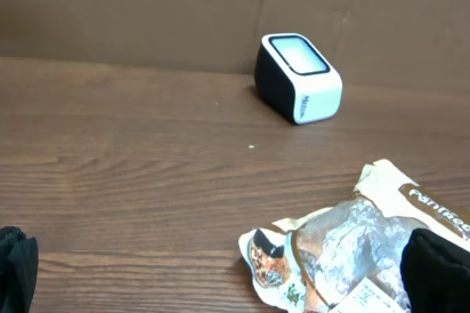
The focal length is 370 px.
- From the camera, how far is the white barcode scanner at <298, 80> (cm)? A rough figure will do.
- 49cm
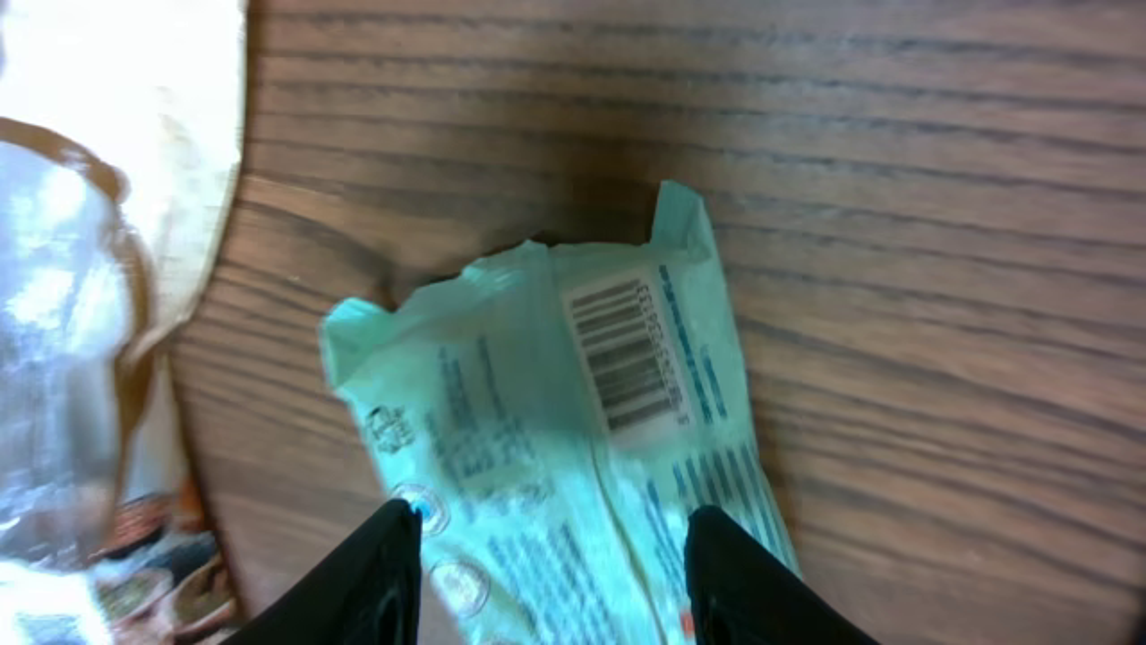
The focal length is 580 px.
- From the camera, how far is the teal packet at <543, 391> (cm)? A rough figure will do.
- 11cm
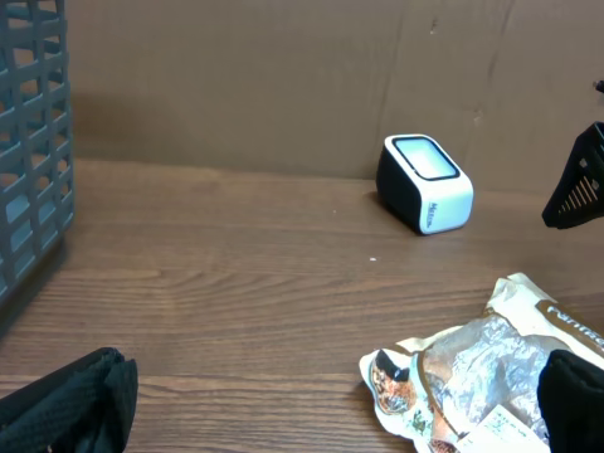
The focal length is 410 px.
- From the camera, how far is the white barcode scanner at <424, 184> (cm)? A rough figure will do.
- 49cm
